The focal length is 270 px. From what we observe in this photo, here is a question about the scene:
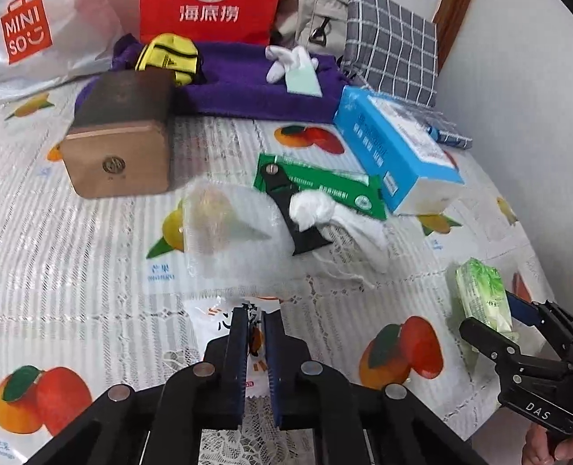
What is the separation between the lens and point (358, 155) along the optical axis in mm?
292

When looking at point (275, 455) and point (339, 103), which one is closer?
point (275, 455)

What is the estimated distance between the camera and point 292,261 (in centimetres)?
19.1

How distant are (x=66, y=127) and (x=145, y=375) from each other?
282mm

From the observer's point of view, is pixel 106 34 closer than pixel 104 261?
No

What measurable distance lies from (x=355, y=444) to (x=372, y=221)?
19.3cm

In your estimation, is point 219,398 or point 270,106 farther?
point 270,106

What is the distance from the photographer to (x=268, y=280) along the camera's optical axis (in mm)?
178

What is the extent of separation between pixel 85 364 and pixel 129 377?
0.029 metres

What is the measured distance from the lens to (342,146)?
12.06 inches

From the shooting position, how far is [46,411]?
0.083 metres

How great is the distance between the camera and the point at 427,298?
0.676 feet

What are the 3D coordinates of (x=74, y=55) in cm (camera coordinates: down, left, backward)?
(-26.7, 29.3, -24.0)

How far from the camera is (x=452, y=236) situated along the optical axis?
26.7 centimetres

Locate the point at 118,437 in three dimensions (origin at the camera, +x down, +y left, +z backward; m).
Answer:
(0.046, 0.036, -0.039)

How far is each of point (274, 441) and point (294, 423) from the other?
8.7cm

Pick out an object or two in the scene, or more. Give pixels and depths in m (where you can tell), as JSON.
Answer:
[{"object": "white snack packet", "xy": [215, 328], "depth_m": 0.132}, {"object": "fruit-print tablecloth", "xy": [36, 248], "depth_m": 0.138}, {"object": "green wipes pack", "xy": [326, 186]}, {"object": "clear mesh bag", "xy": [223, 226]}, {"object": "bronze box", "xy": [121, 141], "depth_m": 0.150}, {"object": "blue tissue brick", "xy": [392, 151], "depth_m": 0.238}]

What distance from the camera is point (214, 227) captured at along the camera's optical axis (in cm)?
18.9
